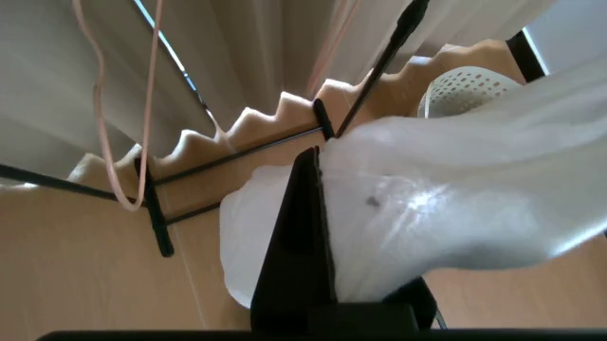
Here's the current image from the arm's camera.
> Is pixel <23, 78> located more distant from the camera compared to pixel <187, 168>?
No
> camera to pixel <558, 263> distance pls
4.1 ft
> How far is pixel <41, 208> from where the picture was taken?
3.9 ft
